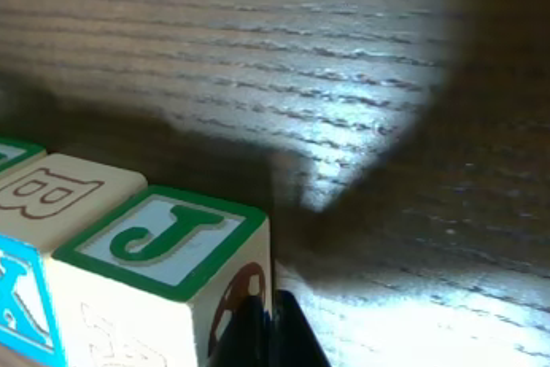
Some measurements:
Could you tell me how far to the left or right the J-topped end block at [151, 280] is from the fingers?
1.7 centimeters left

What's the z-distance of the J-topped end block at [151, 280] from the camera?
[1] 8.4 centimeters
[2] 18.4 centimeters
1

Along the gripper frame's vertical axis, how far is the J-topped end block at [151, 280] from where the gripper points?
1.6 centimeters up

